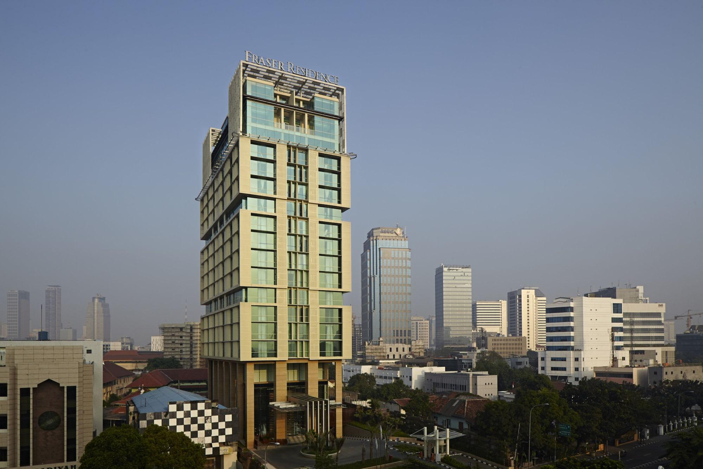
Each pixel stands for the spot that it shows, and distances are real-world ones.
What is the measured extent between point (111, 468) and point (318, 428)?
3618cm

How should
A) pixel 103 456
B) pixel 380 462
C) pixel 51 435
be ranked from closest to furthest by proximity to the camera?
pixel 103 456 → pixel 51 435 → pixel 380 462

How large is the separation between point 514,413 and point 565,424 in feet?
20.2

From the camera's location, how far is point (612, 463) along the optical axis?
154 ft

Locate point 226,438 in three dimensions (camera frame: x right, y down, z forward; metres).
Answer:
(-13.48, 22.09, 63.16)

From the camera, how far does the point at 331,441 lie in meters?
76.2

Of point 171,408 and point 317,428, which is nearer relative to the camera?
point 171,408

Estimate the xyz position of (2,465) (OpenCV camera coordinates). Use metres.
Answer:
(-31.24, 20.63, 52.25)

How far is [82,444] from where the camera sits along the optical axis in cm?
5506

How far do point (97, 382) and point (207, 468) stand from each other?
2423cm

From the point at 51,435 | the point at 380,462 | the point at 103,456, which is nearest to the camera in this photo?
the point at 103,456

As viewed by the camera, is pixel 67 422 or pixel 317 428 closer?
pixel 67 422

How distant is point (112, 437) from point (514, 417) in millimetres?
48008

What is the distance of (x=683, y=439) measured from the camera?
51.4 metres

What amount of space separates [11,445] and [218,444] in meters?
19.6

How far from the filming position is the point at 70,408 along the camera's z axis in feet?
182

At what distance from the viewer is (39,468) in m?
53.1

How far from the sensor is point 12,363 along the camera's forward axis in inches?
2110

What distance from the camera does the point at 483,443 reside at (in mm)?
76750

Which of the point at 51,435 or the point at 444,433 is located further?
the point at 444,433

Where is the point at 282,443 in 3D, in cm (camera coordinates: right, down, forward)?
(-945, 2851, 7988)

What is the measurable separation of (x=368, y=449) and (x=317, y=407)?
8.51 metres

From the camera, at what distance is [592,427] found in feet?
255
